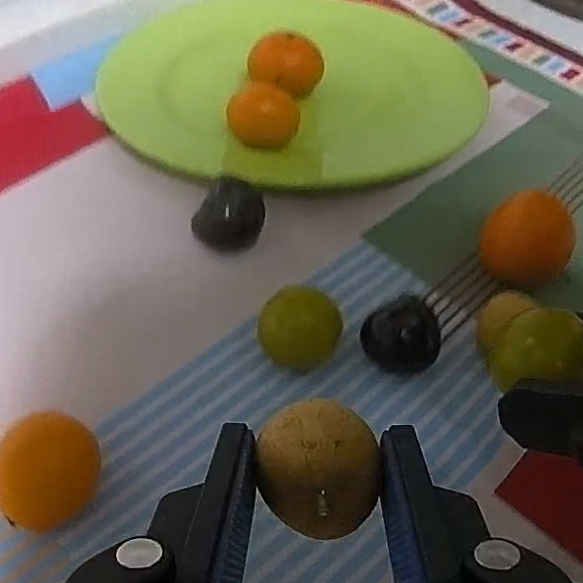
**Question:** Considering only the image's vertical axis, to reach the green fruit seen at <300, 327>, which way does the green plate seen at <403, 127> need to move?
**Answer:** down

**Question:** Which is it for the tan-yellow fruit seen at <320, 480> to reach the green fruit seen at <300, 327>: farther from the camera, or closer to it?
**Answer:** farther

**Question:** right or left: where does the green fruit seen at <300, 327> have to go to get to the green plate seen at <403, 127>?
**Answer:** right

